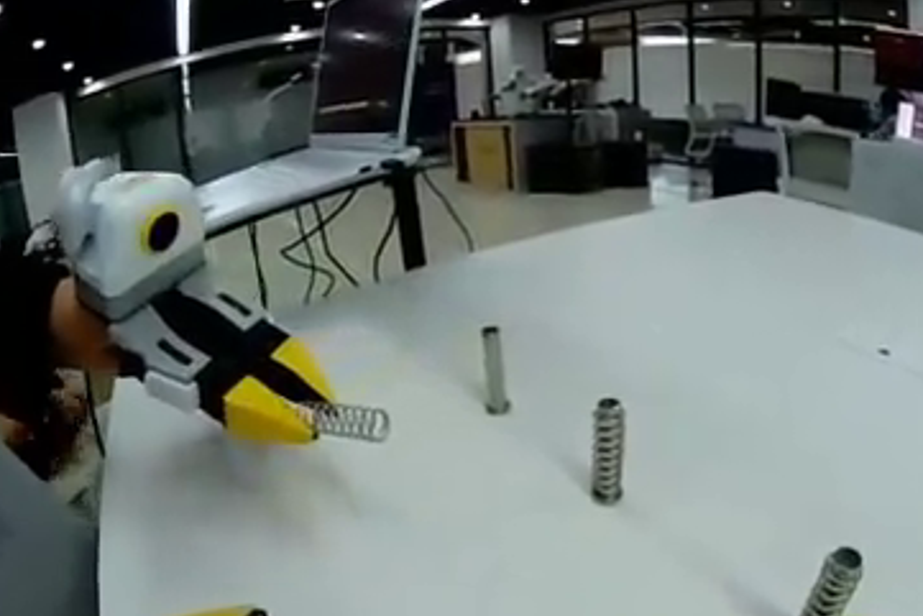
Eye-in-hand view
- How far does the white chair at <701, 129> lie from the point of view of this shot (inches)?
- 208.8 inches
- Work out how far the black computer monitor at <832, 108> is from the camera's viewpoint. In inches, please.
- 155.8 inches
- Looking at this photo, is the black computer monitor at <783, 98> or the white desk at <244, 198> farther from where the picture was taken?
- the black computer monitor
